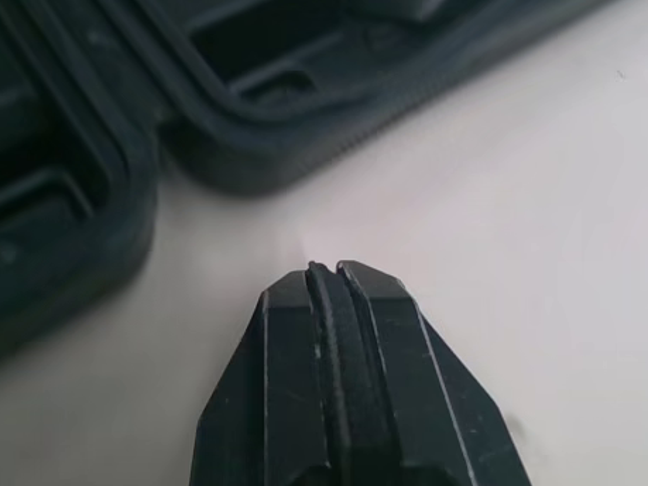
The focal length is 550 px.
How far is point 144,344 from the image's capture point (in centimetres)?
9.6

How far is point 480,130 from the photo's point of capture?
130mm

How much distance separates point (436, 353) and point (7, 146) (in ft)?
0.26

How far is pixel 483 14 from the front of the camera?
12.3 centimetres

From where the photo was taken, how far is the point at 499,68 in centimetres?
13.7

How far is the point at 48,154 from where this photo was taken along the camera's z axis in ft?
0.32

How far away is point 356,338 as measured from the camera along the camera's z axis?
68mm

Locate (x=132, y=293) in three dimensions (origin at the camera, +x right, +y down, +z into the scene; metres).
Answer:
(-0.035, 0.009, 0.100)

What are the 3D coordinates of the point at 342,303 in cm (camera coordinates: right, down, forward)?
(0.2, 0.8, 7.5)

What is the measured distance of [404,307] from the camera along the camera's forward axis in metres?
0.07

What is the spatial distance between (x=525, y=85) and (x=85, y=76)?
0.333 feet

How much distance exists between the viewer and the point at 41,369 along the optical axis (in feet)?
0.30

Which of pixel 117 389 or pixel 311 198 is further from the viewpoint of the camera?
pixel 311 198

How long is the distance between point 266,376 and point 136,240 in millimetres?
41

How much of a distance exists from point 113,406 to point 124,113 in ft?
0.16

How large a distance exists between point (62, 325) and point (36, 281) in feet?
0.05

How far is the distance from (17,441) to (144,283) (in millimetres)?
33

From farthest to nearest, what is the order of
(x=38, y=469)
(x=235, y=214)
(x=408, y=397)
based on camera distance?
1. (x=235, y=214)
2. (x=38, y=469)
3. (x=408, y=397)

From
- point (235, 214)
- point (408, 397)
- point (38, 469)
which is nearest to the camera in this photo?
point (408, 397)

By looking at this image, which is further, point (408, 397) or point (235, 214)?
point (235, 214)

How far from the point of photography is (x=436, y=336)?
2.81 inches

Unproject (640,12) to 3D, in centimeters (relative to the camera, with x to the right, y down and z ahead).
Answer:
(8.8, -6.5, 15.8)

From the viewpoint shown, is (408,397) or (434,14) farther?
(434,14)
